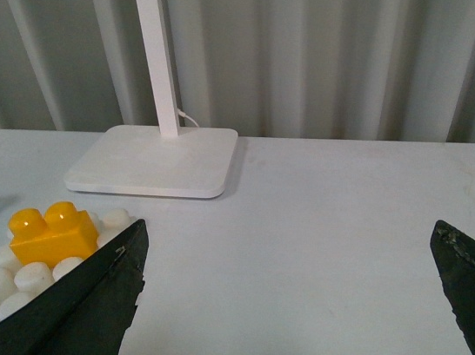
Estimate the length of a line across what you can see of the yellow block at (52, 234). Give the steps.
Real size ≈ 4.7 cm
Opposite edges: (48, 209), (58, 261)
Size in pixels = sqrt((58 - 48)^2 + (261 - 209)^2) = 53 px
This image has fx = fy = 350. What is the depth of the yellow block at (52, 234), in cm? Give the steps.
Distance from the camera = focal length * real size / size in pixels = 350 * 4.7 / 53 = 31.0 cm
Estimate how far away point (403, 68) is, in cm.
54.9
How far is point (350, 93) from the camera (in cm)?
58.1
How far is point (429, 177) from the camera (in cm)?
45.3
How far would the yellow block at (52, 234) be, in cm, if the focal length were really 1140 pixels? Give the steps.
Distance from the camera = focal length * real size / size in pixels = 1140 * 4.7 / 53 = 101.1 cm
